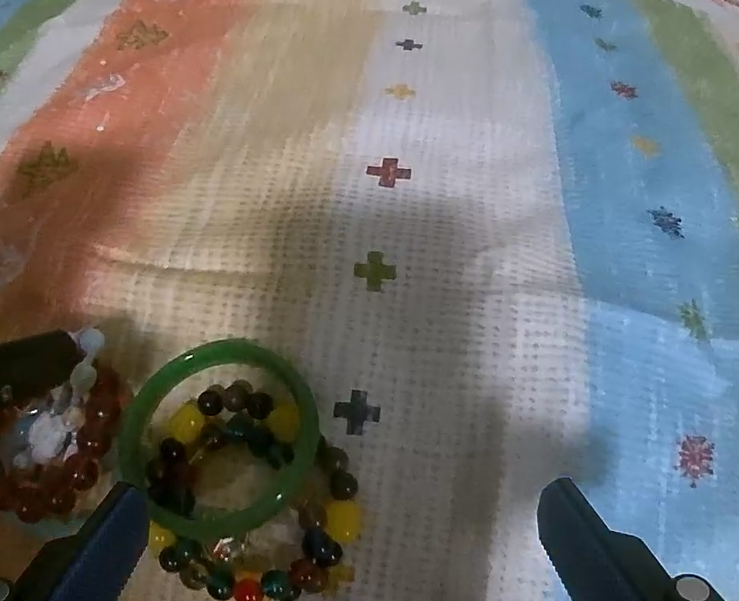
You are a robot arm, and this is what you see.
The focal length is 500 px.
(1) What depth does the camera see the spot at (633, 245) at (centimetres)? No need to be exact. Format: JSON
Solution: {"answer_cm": 20}
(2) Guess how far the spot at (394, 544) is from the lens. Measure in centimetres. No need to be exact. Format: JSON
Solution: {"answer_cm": 15}
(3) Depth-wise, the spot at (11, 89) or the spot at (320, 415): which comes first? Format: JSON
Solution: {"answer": "spot at (320, 415)"}
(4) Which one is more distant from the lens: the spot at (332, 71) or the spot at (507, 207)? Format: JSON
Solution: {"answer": "spot at (332, 71)"}
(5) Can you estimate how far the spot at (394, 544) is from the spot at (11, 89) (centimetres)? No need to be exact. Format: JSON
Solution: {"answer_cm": 38}
